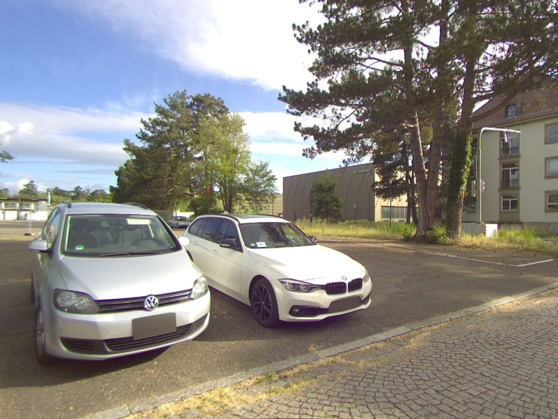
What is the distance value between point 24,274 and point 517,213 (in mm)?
44747

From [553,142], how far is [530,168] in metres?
3.21

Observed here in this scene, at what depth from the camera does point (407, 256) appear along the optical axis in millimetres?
11184

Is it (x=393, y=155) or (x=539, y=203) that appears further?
(x=393, y=155)

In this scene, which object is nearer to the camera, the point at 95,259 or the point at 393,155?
the point at 95,259

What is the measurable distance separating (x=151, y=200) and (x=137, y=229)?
4165 cm

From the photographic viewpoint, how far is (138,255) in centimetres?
391

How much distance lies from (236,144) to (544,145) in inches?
1336

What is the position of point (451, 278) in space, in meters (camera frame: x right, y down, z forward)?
(3.97, 1.51, 7.79)

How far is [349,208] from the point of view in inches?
2396

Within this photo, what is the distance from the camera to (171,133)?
45.2m

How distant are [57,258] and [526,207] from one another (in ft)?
148

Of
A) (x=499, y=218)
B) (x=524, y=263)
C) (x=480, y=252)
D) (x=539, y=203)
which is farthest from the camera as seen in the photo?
(x=499, y=218)

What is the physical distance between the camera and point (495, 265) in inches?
382

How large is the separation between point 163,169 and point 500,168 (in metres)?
41.4

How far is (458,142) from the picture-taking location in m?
17.0

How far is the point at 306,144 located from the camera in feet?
61.0

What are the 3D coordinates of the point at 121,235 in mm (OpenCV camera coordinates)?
(-2432, 388, 5373)

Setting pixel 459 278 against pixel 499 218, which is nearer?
pixel 459 278

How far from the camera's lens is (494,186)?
40.3 meters

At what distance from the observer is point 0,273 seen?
716 centimetres

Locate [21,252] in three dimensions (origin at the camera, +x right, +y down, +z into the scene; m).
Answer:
(-7.55, 1.20, 10.28)

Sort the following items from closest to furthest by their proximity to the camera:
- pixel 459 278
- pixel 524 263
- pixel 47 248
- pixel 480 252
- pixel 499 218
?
pixel 47 248 → pixel 459 278 → pixel 524 263 → pixel 480 252 → pixel 499 218
